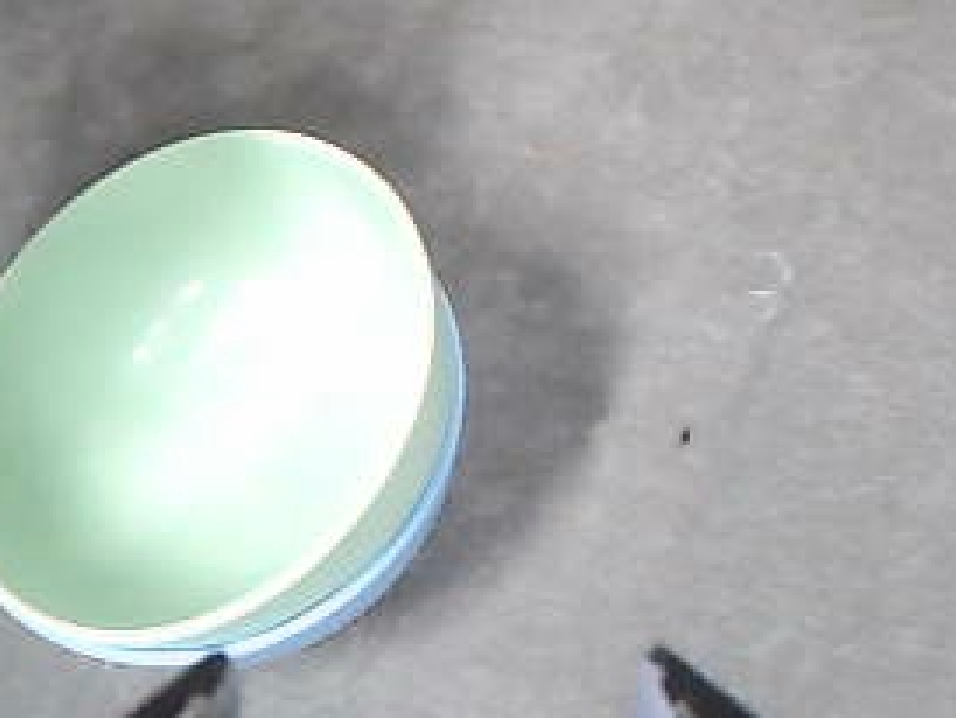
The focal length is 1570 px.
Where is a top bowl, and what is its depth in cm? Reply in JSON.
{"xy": [190, 376], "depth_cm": 43.7}
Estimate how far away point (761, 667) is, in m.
0.399
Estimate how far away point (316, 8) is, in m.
0.521
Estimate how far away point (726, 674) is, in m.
0.400
